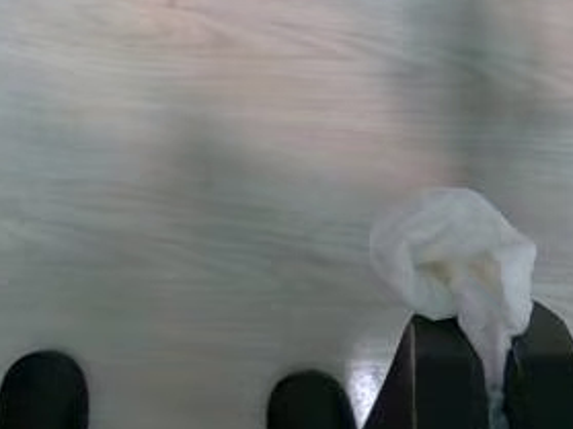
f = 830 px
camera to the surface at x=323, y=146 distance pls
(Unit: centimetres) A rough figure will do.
Close to 71 centimetres.
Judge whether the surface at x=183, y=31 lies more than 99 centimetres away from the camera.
No.
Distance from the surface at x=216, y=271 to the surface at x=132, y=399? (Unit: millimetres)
Straight line: 125 millimetres.
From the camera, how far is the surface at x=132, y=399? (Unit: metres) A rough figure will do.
About 0.71 metres.
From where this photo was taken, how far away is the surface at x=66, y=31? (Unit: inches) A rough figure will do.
Somewhere near 28 inches.
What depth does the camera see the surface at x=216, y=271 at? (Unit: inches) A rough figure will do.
Roughly 28 inches.
